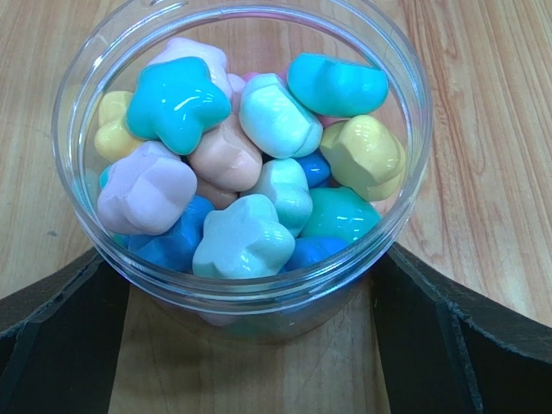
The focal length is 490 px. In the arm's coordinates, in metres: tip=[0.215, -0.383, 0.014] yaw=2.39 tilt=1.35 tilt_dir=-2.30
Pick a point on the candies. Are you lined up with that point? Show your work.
Candies: pixel (242, 158)
Where the gripper would land if it went straight down: (253, 252)
Gap right in the picture ≈ 0.000 m
Gap up in the picture ≈ 0.009 m
Picture right, in the arm's axes = (cos(yaw), sin(yaw)) = (cos(2.39), sin(2.39)) = (-0.731, 0.683)
Picture up, in the arm's axes = (-sin(yaw), cos(yaw)) = (-0.683, -0.731)
Move = gap right · picture right + gap up · picture up = 0.000 · (-0.731, 0.683) + 0.009 · (-0.683, -0.731) = (-0.006, -0.007) m
Target = tip + move = (0.215, -0.383) + (-0.006, -0.007) = (0.209, -0.390) m
Distance to move = √((-0.006)² + (-0.007)²) = 0.009 m
Lined up (within 0.02 m)? 0.009 < 0.02, so yes
